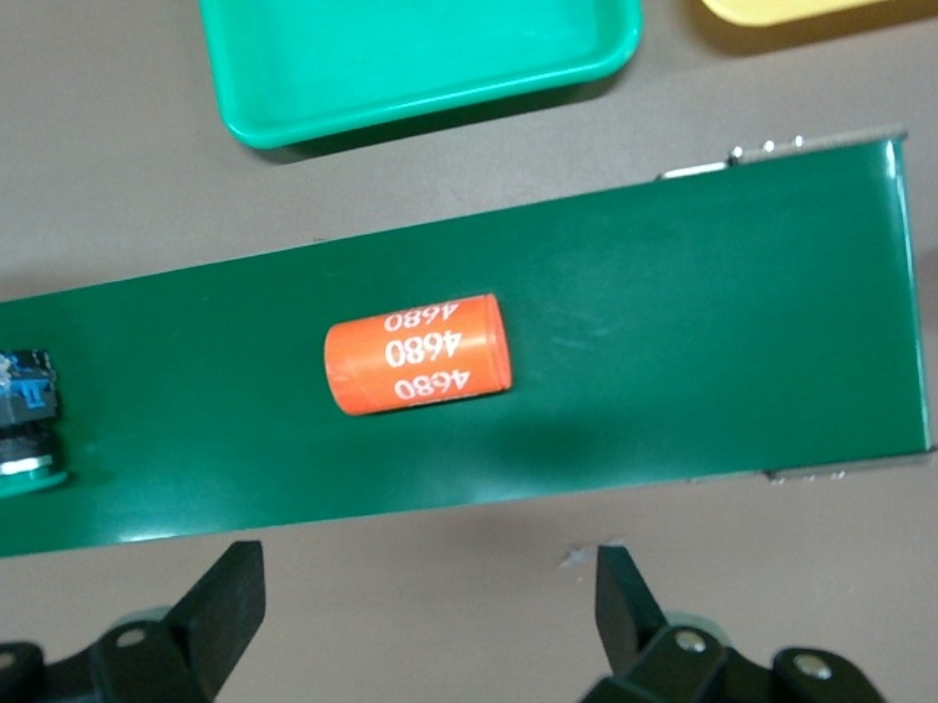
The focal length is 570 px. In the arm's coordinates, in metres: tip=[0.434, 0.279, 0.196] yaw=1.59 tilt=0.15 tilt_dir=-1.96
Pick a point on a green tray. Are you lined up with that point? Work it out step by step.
Green tray: at (711, 322)
Spot straight below the gripper: (484, 454)
Gap right in the image ≈ 0.112 m
Gap up in the image ≈ 0.067 m
Image right, in the arm's axes = (cos(yaw), sin(yaw)) = (cos(1.59), sin(1.59)) = (-0.019, 1.000)
Image up, in the arm's axes = (-sin(yaw), cos(yaw)) = (-1.000, -0.019)
Move = gap right * image right + gap up * image up = 0.112 * (-0.019, 1.000) + 0.067 * (-1.000, -0.019) = (-0.069, 0.111) m
New position = tip + move = (0.434, 0.279) + (-0.069, 0.111) = (0.365, 0.390) m
Length of the move = sqrt((-0.069)^2 + 0.111^2) = 0.131 m
Lined up (within 0.02 m)? 0.131 >= 0.02, so no
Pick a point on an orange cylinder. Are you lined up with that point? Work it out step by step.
Orange cylinder: at (437, 352)
Spot straight below the gripper: (484, 454)
Gap right in the image ≈ -0.017 m
Gap up in the image ≈ 0.055 m
Image right, in the arm's axes = (cos(yaw), sin(yaw)) = (cos(1.59), sin(1.59)) = (-0.019, 1.000)
Image up, in the arm's axes = (-sin(yaw), cos(yaw)) = (-1.000, -0.019)
Move = gap right * image right + gap up * image up = -0.017 * (-0.019, 1.000) + 0.055 * (-1.000, -0.019) = (-0.055, -0.018) m
New position = tip + move = (0.434, 0.279) + (-0.055, -0.018) = (0.379, 0.261) m
Length of the move = sqrt((-0.055)^2 + (-0.018)^2) = 0.058 m
Lined up (within 0.02 m)? 0.058 >= 0.02, so no
